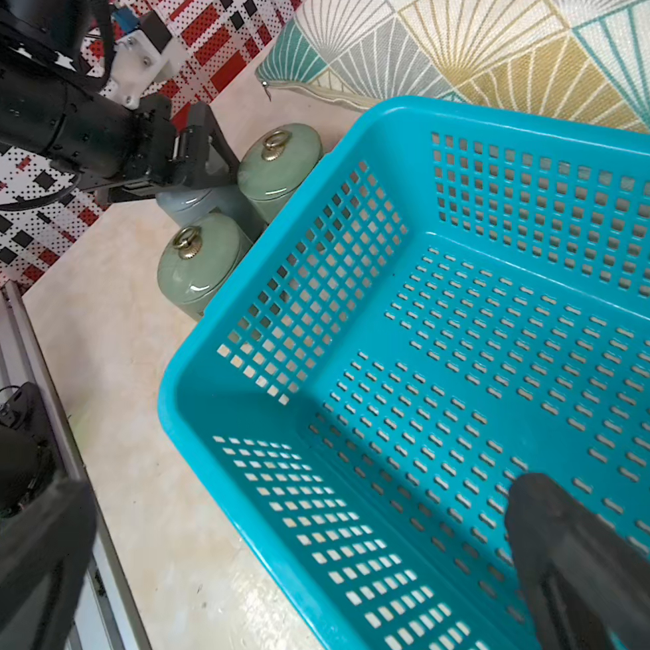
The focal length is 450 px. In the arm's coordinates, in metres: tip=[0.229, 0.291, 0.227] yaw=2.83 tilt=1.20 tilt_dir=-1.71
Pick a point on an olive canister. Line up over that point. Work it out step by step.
Olive canister: pixel (205, 250)
Going straight down, the gripper lands at: (448, 604)
Error right in the picture ≈ -0.131 m
Error up in the picture ≈ 0.210 m
Picture right, in the arm's axes = (cos(yaw), sin(yaw)) = (cos(2.83), sin(2.83)) = (-0.952, 0.307)
Picture up, in the arm's axes = (-sin(yaw), cos(yaw)) = (-0.307, -0.952)
Move = error right · picture right + error up · picture up = -0.131 · (-0.952, 0.307) + 0.210 · (-0.307, -0.952) = (0.060, -0.240) m
Goal = tip + move = (0.229, 0.291) + (0.060, -0.240) = (0.289, 0.051) m
Length of the move = √(0.060² + (-0.240)²) = 0.247 m
Already lined up (within 0.02 m)? 0.247 ≥ 0.02, so no
